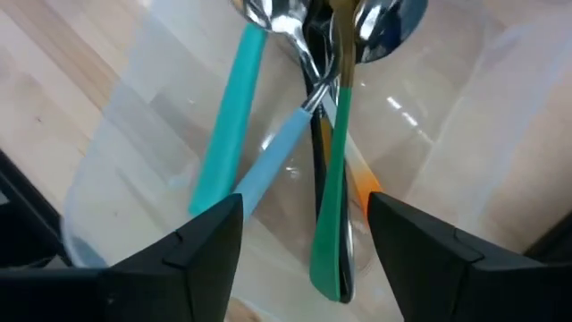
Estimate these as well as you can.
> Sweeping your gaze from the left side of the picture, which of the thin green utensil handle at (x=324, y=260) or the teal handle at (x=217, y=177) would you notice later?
the thin green utensil handle
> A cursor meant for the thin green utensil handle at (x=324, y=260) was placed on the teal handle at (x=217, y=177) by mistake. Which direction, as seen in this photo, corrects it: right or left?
right
